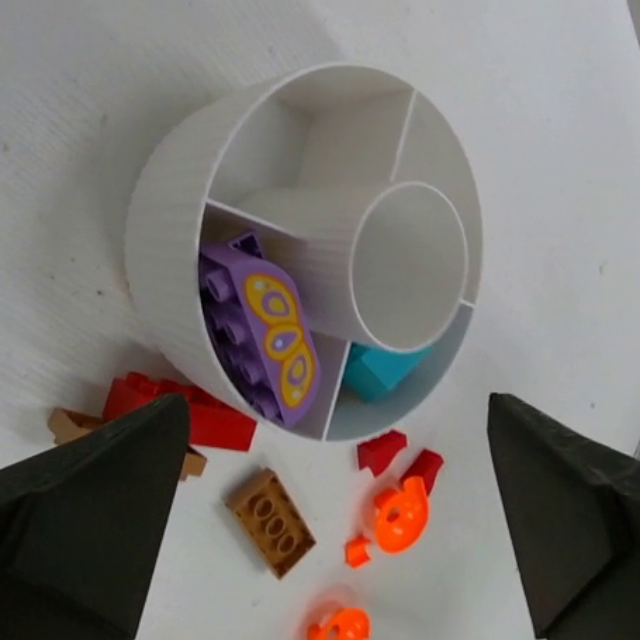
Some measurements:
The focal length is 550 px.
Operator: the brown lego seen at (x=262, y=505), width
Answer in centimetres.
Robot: approx. 2.9 cm
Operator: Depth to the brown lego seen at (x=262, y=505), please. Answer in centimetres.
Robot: approx. 31.4 cm
